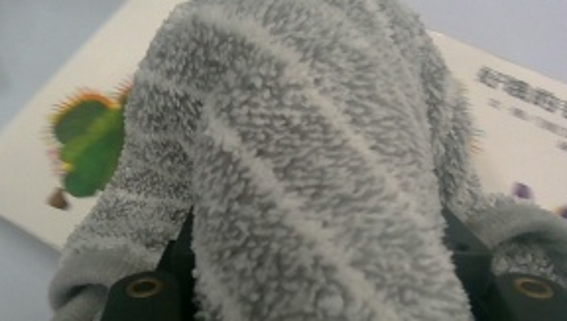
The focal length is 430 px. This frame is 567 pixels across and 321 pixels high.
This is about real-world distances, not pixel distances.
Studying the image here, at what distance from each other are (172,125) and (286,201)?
3.9 cm

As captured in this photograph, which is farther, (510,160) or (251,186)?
(510,160)

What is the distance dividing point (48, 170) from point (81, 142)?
1.2 cm

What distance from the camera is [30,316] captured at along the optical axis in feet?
0.383

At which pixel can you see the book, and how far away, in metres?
(546, 142), 0.139 metres

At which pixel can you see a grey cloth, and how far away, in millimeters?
[319, 192], 60 millimeters

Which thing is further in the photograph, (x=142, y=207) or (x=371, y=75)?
(x=142, y=207)

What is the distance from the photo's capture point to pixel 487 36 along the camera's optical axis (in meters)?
0.174

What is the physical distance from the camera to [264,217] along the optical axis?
61mm

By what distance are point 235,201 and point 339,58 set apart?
2.9 centimetres

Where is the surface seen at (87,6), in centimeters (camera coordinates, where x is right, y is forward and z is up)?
(-8.1, 17.9, 6.3)

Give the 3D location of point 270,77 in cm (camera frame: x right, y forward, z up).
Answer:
(-0.2, 6.9, 1.3)

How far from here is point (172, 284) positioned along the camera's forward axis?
0.228 feet

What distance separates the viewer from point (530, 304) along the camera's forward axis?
6.3 cm

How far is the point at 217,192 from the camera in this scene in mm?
66

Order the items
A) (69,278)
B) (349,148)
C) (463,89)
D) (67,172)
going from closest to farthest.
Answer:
(349,148) → (69,278) → (67,172) → (463,89)

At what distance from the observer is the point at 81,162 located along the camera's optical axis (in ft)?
0.413

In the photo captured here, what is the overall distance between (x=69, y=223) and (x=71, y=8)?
104 mm

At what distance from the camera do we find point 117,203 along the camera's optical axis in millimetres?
94
